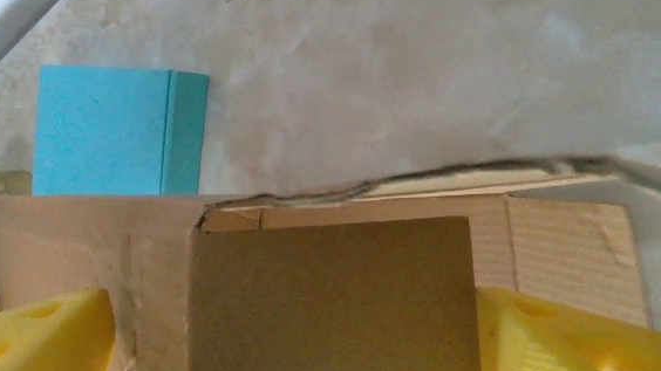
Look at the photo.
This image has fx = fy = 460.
Distance, please: fingertips to the box at pixel x=333, y=320. (Unit: m) 0.019
